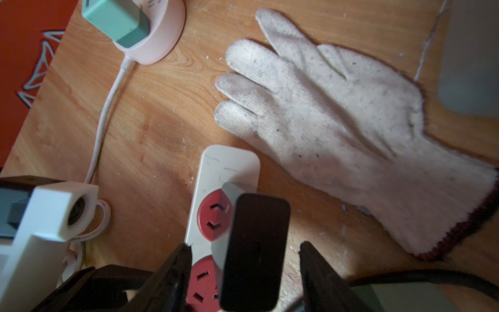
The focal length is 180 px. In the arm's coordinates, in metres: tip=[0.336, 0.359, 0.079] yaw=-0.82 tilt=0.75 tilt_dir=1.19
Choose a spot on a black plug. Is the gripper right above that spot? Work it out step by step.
Black plug: pixel (254, 251)
Where the gripper would land: (245, 252)
Error right in the image ≈ 0.012 m
Error up in the image ≈ 0.008 m
Image right, in the arm's axes = (cos(yaw), sin(yaw)) = (cos(-0.82), sin(-0.82)) = (0.682, -0.731)
Image up, in the arm's axes = (-sin(yaw), cos(yaw)) = (0.731, 0.682)
Move = error right · image right + error up · image up = 0.012 · (0.682, -0.731) + 0.008 · (0.731, 0.682) = (0.014, -0.003) m
Goal = tip + move = (0.336, 0.359) + (0.014, -0.003) = (0.350, 0.356) m
Length of the move = √(0.014² + (-0.003)²) = 0.014 m
Lined up (within 0.02 m)? 0.014 < 0.02, so yes
